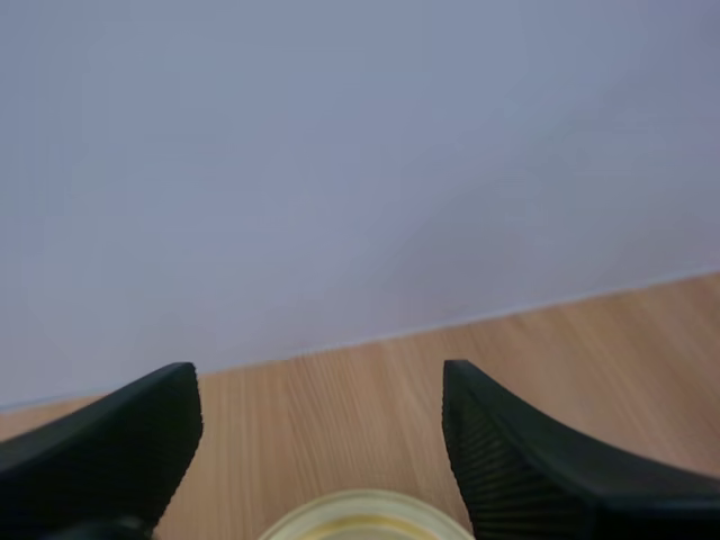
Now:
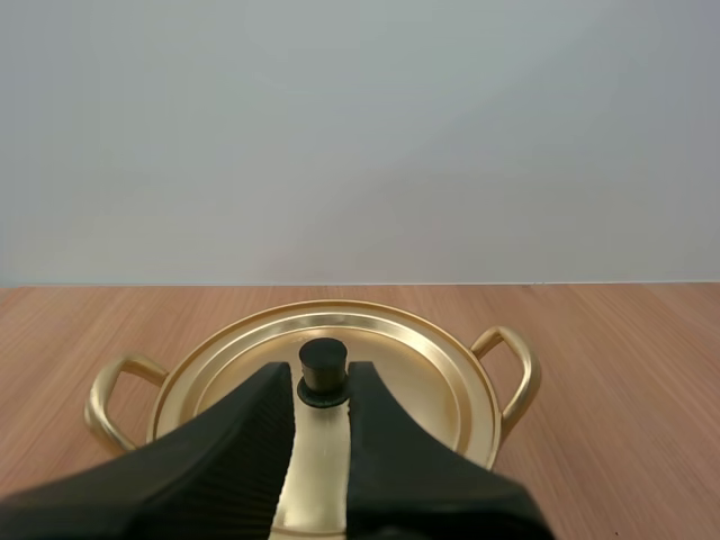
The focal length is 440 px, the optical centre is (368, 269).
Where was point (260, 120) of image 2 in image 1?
[189, 243]
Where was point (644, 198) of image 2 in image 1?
[650, 228]
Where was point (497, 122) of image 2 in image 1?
[496, 192]
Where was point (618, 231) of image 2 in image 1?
[616, 258]
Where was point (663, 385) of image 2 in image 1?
[655, 456]
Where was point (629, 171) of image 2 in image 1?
[640, 209]
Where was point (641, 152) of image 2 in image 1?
[658, 191]
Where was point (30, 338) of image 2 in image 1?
out of view
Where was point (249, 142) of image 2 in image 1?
[180, 264]
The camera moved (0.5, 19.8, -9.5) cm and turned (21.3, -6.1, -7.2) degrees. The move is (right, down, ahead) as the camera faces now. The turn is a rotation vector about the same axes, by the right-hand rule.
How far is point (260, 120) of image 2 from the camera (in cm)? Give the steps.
In image 1: (189, 243)
Lens distortion: small
With the camera's turn undone = (189, 243) rotated by (-21.3, 6.1, 7.2) degrees = (230, 389)
Disparity in y = 389 - 120 = 269 px
Pixels from centre = 389 - 269 = 120 px
Depth = (focal length * move down - pixels from centre * move ahead) / disparity = (440 * 19.8 - 120 * (-9.5)) / 269 = (8712 - (-1140)) / 269 = 9852 / 269 = 36.6 cm
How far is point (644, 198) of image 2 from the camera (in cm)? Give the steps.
In image 1: (650, 228)
Lens distortion: small
With the camera's turn undone = (650, 228) rotated by (-21.3, 6.1, 7.2) degrees = (732, 443)
Disparity in y = 443 - 198 = 245 px
Pixels from centre = 443 - 269 = 174 px
Depth = (focal length * move down - pixels from centre * move ahead) / disparity = (440 * 19.8 - 174 * (-9.5)) / 245 = (8712 - (-1653)) / 245 = 10365 / 245 = 42.3 cm
